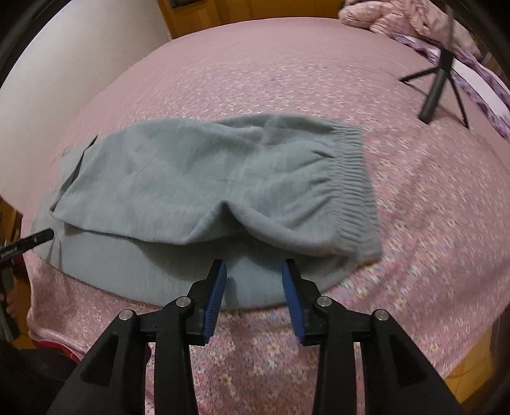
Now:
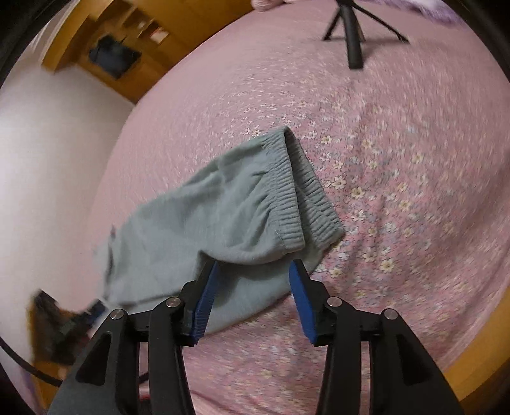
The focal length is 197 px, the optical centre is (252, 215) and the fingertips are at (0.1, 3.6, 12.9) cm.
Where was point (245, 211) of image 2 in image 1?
[293, 185]
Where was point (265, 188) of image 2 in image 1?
[329, 172]
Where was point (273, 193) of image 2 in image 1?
[338, 182]
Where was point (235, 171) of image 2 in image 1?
[284, 138]
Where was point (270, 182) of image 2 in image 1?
[336, 169]
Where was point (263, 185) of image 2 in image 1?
[326, 168]
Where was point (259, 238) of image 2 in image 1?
[303, 222]
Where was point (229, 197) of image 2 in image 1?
[267, 161]
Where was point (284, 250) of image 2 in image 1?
[335, 249]
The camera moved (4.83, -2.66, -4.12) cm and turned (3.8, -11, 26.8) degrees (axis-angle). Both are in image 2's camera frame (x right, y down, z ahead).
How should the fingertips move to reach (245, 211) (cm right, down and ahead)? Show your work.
In image 1: (293, 185)
Lens distortion: small
With the camera's turn undone = (293, 185) rotated by (-3.8, 11, -26.8) degrees = (316, 172)
Shift in x = 316 - 245 = 71 px
Pixels from centre = 316 - 252 = 64 px
Depth = (focal length * move right - pixels from centre * move ahead) / shift = (197 * 4.83 - 64 * (-4.12)) / 71 = (951.51 - (-263.68)) / 71 = 1215.19 / 71 = 17.1 cm
Right of the camera = (x - centre x) * depth / focal length = (245 - 252) * 17.1 / 197 = -0.6 cm
Down from the camera = (y - centre y) * depth / focal length = (211 - 215) * 17.1 / 197 = -0.3 cm
From the fingertips = (right, down, depth) - fingertips = (-0.6, -0.3, 17.1) - (0.1, 3.6, 12.9) = (-0.7, -3.9, 4.2) cm
Would closing now pinch that exact spot? no
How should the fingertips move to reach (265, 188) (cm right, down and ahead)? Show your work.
In image 1: (329, 172)
Lens distortion: small
With the camera's turn undone = (329, 172) rotated by (-3.8, 11, -26.8) degrees = (345, 141)
Shift in x = 345 - 265 = 80 px
Pixels from centre = 345 - 252 = 93 px
Depth = (focal length * move right - pixels from centre * move ahead) / shift = (197 * 4.83 - 93 * (-4.12)) / 80 = (951.51 - (-383.16)) / 80 = 1334.67 / 80 = 16.7 cm
Right of the camera = (x - centre x) * depth / focal length = (265 - 252) * 16.7 / 197 = 1.1 cm
Down from the camera = (y - centre y) * depth / focal length = (188 - 215) * 16.7 / 197 = -2.3 cm
From the fingertips = (right, down, depth) - fingertips = (1.1, -2.3, 16.7) - (0.1, 3.6, 12.9) = (1.0, -5.9, 3.8) cm
Would closing now pinch that exact spot? no
